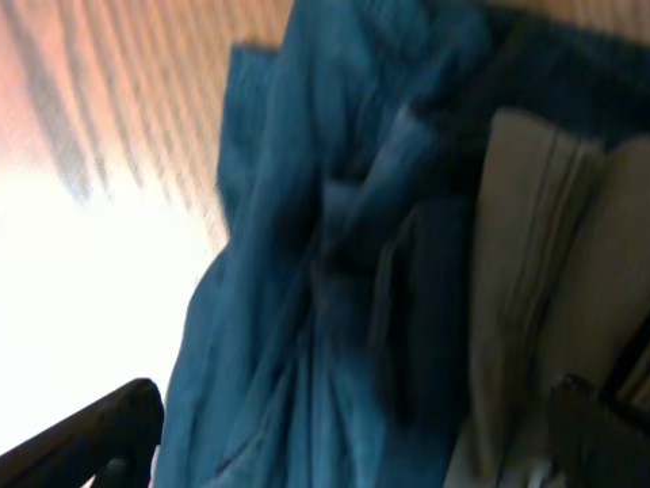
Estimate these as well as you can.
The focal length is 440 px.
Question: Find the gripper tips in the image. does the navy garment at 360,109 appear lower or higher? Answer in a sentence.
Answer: In the image, the navy garment at 360,109 appears higher than the gripper tips.

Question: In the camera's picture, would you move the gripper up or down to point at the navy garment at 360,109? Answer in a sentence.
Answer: Nudge it up.

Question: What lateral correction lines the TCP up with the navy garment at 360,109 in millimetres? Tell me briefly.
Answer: From here, 2 millimeters right.

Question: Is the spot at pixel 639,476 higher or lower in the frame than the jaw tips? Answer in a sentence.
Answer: In the frame, the spot at pixel 639,476 appears lower than the jaw tips.

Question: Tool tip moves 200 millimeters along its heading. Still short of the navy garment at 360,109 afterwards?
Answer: Nope

